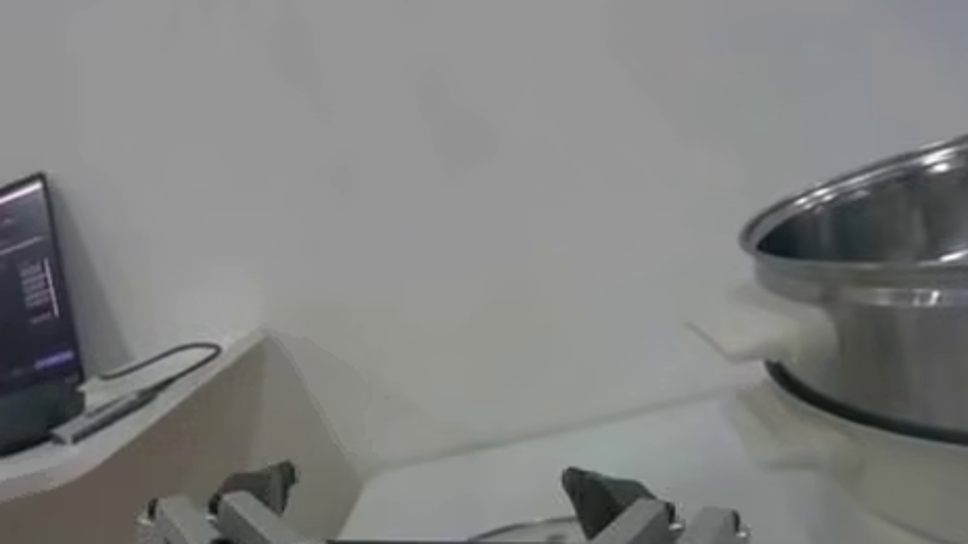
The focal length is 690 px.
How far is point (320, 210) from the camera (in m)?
0.74
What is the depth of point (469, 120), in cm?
69.3
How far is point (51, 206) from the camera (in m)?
0.81
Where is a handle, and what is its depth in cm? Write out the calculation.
Pixel: (762, 327)
Edge pixels: (688, 325), (828, 319)
Span in pixels = √((828 - 688)² + (325 - 319)²) = 140 px
True span ≈ 6.5 cm
Distance = focal length · true span / span in pixels = 690 · 6.5 / 140 = 32.0 cm
